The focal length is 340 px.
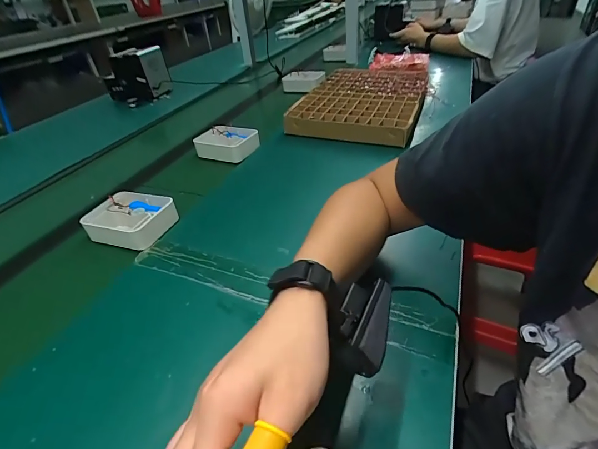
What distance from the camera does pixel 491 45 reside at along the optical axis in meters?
1.21

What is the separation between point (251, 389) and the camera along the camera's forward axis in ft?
0.62

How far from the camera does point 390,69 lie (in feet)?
3.50

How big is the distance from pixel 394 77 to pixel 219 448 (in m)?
1.02

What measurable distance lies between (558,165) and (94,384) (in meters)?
0.46

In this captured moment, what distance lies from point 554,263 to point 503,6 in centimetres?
124.3

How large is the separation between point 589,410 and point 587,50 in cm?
28.0

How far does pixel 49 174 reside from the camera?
3.877ft

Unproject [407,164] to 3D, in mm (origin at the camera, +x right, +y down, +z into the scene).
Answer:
(115, -63, 360)

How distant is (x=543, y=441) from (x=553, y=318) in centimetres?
11.0

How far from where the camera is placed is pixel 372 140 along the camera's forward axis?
74.8cm

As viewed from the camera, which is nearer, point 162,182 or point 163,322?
point 163,322

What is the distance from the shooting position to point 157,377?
1.180ft

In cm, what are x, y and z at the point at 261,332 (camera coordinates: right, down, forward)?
(-2.4, 6.8, 21.4)

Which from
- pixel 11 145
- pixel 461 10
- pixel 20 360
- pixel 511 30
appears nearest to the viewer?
pixel 20 360

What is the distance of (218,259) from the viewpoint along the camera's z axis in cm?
49.7

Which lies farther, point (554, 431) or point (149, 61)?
point (149, 61)

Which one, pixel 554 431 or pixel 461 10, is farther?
pixel 461 10

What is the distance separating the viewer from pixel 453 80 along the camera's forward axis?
1046 millimetres

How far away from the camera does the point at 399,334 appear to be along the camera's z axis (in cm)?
38.6

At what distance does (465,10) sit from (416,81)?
1111 mm

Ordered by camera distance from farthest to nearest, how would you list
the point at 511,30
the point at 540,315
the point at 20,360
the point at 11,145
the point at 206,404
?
the point at 511,30
the point at 11,145
the point at 20,360
the point at 540,315
the point at 206,404

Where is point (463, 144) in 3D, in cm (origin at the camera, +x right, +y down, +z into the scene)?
(14.5, -7.0, 30.2)
